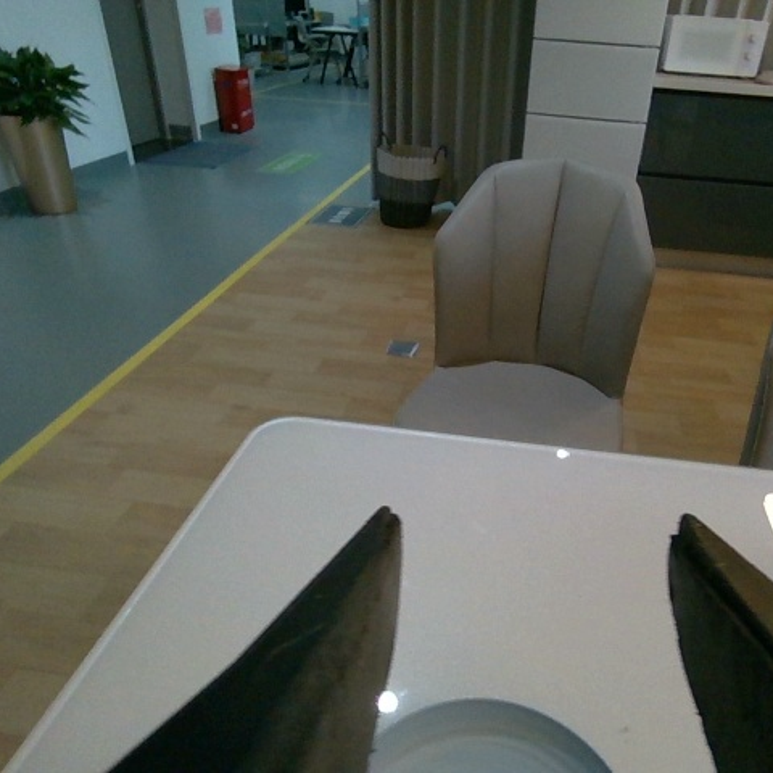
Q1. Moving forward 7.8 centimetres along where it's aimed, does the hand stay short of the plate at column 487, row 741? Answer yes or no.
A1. yes

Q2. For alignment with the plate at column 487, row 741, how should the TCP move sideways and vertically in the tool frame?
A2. left: 0.1 centimetres, then down: 36.1 centimetres

